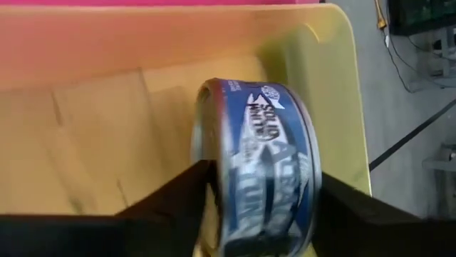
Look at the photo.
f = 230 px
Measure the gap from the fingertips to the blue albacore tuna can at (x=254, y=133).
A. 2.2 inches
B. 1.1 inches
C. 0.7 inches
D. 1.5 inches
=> D
